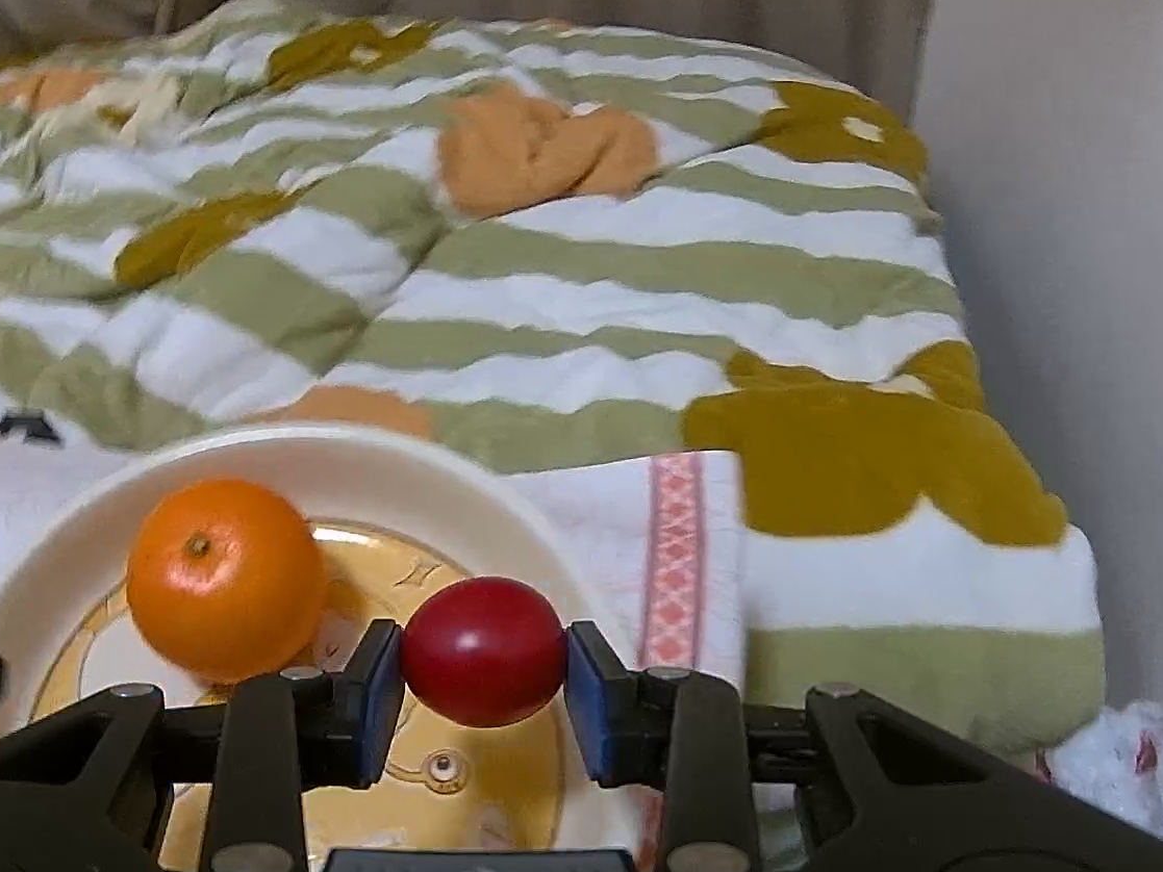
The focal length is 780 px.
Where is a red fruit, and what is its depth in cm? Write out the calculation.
Location: (486, 643)
Opposite edges: (483, 578), (483, 726)
Span in the image = 726 - 578 = 148 px
Physical span ≈ 2.7 cm
Depth = focal length × physical span / span in the image = 780 × 2.7 / 148 = 14.2 cm
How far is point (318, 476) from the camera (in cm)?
24.3
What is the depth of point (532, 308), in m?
0.614
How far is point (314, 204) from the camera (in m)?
0.639
